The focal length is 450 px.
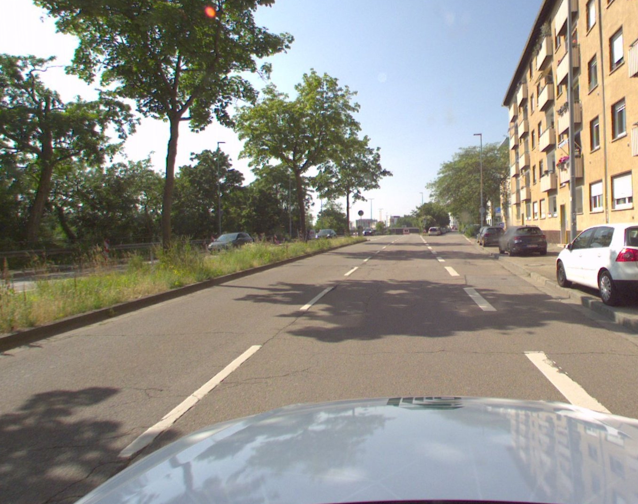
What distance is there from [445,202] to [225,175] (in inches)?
1068

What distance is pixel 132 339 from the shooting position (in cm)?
686

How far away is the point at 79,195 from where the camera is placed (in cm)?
3149

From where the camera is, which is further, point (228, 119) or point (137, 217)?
point (137, 217)

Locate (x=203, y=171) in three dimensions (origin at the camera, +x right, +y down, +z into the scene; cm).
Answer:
(-1084, -801, 4854)

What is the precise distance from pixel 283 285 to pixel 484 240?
21.8 meters

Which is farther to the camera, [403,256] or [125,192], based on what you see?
[125,192]

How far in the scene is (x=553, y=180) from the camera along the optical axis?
2558 cm

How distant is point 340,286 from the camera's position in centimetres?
1186

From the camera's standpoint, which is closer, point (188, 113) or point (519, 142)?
point (188, 113)

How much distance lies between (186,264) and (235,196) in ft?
140

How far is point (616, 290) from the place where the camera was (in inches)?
279

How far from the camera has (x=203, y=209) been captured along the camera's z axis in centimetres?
4690

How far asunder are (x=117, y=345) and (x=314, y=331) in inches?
98.0

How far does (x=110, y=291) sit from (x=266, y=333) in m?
4.10

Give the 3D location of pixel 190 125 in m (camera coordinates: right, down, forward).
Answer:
(-3.82, -3.95, 15.26)

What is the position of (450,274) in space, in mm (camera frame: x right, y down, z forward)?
(4189, 722, 13832)

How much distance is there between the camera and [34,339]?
23.9 ft

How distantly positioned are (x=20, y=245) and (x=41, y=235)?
2194 mm

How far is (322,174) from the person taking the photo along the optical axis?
4383cm

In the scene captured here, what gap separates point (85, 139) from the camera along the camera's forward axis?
2705 centimetres

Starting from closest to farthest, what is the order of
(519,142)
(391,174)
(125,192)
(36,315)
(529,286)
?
(36,315)
(529,286)
(125,192)
(519,142)
(391,174)

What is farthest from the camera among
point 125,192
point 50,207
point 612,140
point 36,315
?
point 125,192
